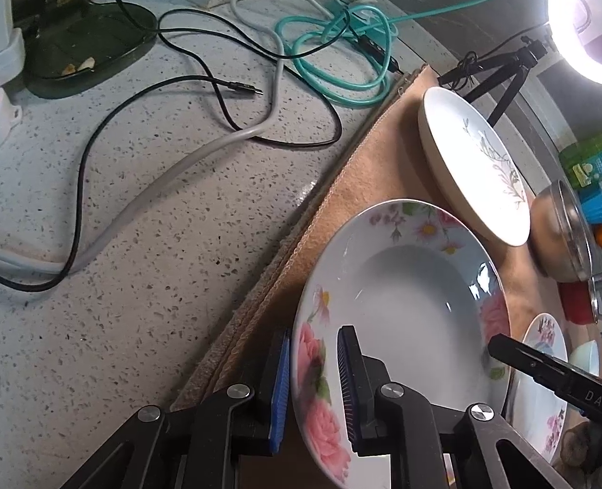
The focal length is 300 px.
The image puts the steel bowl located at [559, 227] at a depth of 0.241 m.
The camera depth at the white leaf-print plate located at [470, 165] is 0.272 m.
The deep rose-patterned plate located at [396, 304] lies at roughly 0.161 m from the camera.
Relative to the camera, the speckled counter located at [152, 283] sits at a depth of 0.146 m.
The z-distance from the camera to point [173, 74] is 0.194 m.
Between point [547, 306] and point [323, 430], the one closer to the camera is point [323, 430].
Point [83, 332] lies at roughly 0.121 m from the camera.
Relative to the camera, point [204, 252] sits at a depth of 0.165 m.
